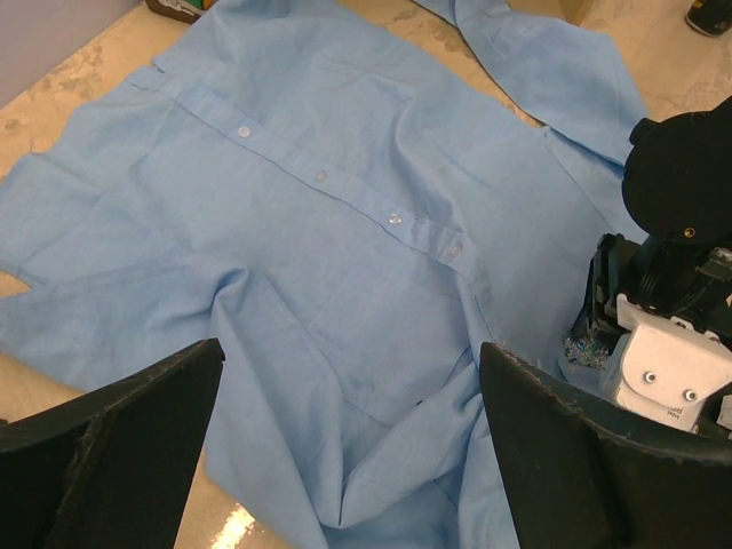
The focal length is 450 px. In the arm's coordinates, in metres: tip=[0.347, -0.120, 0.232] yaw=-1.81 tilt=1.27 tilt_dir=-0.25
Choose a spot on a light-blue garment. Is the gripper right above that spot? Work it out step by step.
Light-blue garment: at (293, 191)
Where the gripper would land: (348, 422)
Offset right in the picture ≈ -0.057 m
Offset up in the picture ≈ 0.205 m
Picture right, in the arm's axes = (cos(yaw), sin(yaw)) = (cos(-1.81), sin(-1.81)) = (-0.237, -0.972)
Picture up, in the arm's axes = (-sin(yaw), cos(yaw)) = (0.972, -0.237)
Move = offset right · picture right + offset up · picture up = -0.057 · (-0.237, -0.972) + 0.205 · (0.972, -0.237) = (0.213, 0.007) m
New position = tip + move = (0.347, -0.120) + (0.213, 0.007) = (0.560, -0.113) m
Distance to move = √(0.213² + 0.007²) = 0.213 m
Lined up (within 0.02 m)? 0.213 ≥ 0.02, so no
